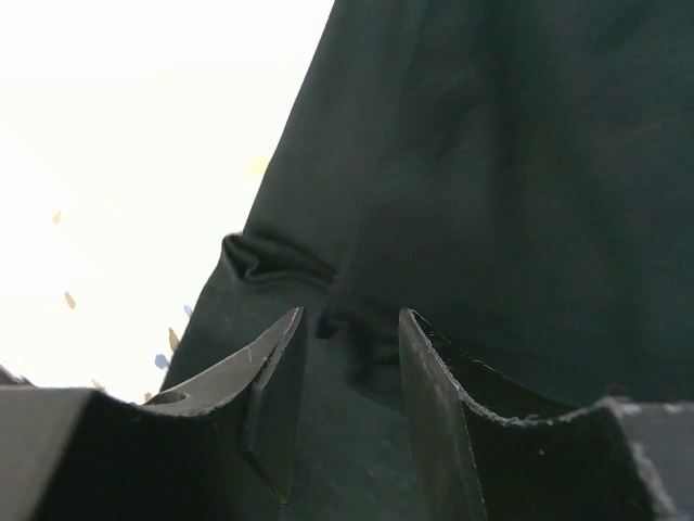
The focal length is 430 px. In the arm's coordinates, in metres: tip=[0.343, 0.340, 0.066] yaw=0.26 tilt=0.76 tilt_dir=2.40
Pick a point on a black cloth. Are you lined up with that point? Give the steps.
Black cloth: pixel (480, 167)
Where the gripper would land if lowered vertically: (395, 287)
Offset right in the image ~ 0.033 m
Offset up in the image ~ 0.051 m
Image right, in the arm's axes = (cos(yaw), sin(yaw)) = (cos(0.26), sin(0.26)) = (0.966, 0.257)
Image up, in the arm's axes = (-sin(yaw), cos(yaw)) = (-0.257, 0.966)
Move = offset right * image right + offset up * image up = 0.033 * (0.966, 0.257) + 0.051 * (-0.257, 0.966) = (0.019, 0.058) m
Goal = tip + move = (0.343, 0.340) + (0.019, 0.058) = (0.362, 0.398) m
Length of the move = sqrt(0.019**2 + 0.058**2) = 0.061 m
Lined up (within 0.02 m)? 0.061 >= 0.02, so no
